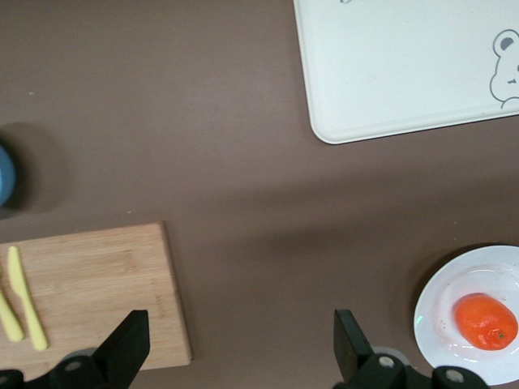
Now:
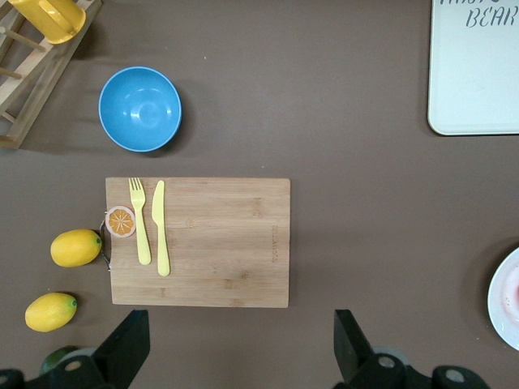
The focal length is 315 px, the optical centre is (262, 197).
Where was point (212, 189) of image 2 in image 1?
[74, 247]
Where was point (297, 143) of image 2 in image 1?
[161, 178]
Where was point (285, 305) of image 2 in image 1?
[186, 363]
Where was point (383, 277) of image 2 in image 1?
[293, 316]
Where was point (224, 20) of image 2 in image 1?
[42, 43]
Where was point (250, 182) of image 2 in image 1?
[115, 233]
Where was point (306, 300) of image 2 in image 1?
[210, 352]
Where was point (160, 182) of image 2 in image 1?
[13, 248]
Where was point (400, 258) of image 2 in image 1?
[308, 292]
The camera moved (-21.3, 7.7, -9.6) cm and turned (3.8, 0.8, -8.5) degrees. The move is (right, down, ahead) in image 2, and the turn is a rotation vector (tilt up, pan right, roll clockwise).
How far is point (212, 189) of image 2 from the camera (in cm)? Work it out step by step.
Same point in image 1: (74, 247)
Lens distortion: small
Corrected for the turn = (74, 247) rotated by (-3.8, -0.8, 8.5) degrees = (59, 240)
Shift in x = 59 - 212 = -153 px
Pixels from centre = 59 - 262 = -203 px
Depth = (focal length · move right - pixels from centre · move ahead) / shift = (315 · (-21.3) - (-203) · (-9.6)) / (-153) = (-6709.5 - 1948.8) / (-153) = -8658.3 / (-153) = 56.6 cm
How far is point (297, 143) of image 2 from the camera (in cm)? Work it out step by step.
Same point in image 1: (161, 178)
Lens distortion: small
Corrected for the turn = (161, 178) rotated by (-3.8, -0.8, 8.5) degrees = (159, 184)
Shift in x = 159 - 297 = -138 px
Pixels from centre = 159 - 262 = -103 px
Depth = (focal length · move right - pixels from centre · move ahead) / shift = (315 · (-21.3) - (-103) · (-9.6)) / (-138) = (-6709.5 - 988.8) / (-138) = -7698.3 / (-138) = 55.8 cm
